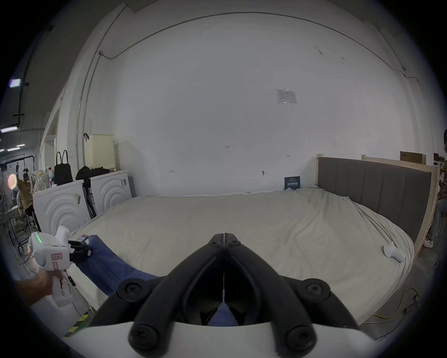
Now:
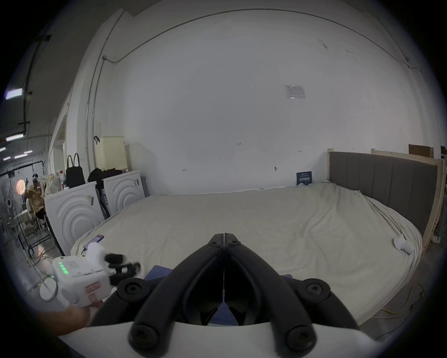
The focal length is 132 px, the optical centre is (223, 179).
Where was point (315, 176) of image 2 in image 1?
[303, 181]
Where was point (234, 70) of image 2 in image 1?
[227, 72]
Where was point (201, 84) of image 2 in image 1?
[193, 86]
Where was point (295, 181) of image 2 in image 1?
[283, 185]
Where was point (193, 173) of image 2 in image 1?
[180, 175]
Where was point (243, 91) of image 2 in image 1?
[234, 94]
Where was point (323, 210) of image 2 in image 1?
[310, 216]
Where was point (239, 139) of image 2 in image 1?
[227, 142]
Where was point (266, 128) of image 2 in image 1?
[255, 132]
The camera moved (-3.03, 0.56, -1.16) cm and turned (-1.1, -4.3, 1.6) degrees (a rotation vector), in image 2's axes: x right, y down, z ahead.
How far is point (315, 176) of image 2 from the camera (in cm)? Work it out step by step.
In image 1: (303, 181)
Lens distortion: too large to triangulate
Estimated depth ≈ 119.6 cm
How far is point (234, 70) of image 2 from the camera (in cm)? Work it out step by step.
In image 1: (227, 72)
Lens distortion: too large to triangulate
Estimated depth ≈ 113.4 cm
